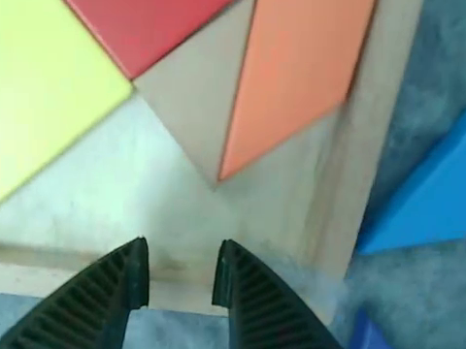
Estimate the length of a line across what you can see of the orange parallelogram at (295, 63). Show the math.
True size ≈ 2.8 cm
Endpoints: (245, 48), (350, 80)
Size in pixels = √((350 − 245)² + (80 − 48)²) = 110 px
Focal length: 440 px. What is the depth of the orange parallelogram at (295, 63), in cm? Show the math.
Depth = focal length × true size ÷ size in pixels = 440 × 2.8 ÷ 110 = 11.2 cm
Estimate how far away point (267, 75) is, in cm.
11.3
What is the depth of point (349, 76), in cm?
11.2
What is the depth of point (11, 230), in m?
0.13
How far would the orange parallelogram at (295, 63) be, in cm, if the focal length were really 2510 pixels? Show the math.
Depth = focal length × true size ÷ size in pixels = 2510 × 2.8 ÷ 110 = 63.9 cm
